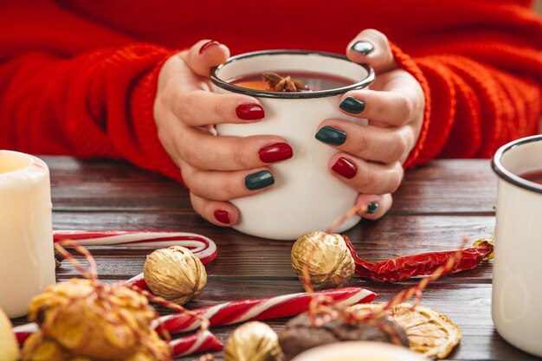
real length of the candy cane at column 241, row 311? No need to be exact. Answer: about 162 mm
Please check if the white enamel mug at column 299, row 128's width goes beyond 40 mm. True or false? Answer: true
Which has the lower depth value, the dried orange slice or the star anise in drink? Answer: the dried orange slice
